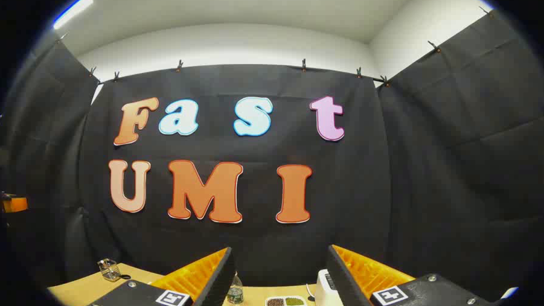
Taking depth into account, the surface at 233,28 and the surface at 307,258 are 2.305 m apart.
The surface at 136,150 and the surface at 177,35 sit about 1.546 m from each other.
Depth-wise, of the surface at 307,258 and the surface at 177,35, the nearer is the surface at 307,258.
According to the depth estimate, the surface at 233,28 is 1.599 m from the camera.
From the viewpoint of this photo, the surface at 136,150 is 0.857 m away.
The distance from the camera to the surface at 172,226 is 0.785 m.
